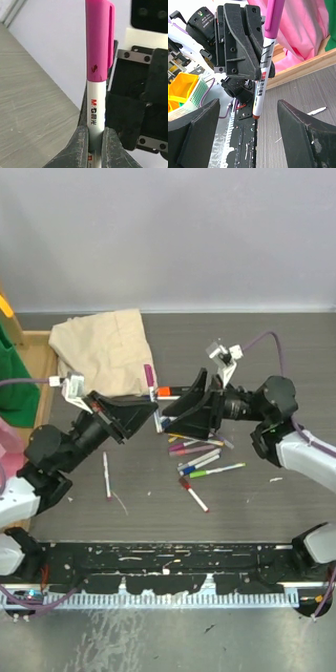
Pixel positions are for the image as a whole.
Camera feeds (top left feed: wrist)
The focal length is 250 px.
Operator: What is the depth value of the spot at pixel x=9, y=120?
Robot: 0.542 meters
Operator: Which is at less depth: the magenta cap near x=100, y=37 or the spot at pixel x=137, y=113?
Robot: the magenta cap near x=100, y=37
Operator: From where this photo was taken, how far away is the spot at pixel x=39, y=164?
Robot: 0.501 meters
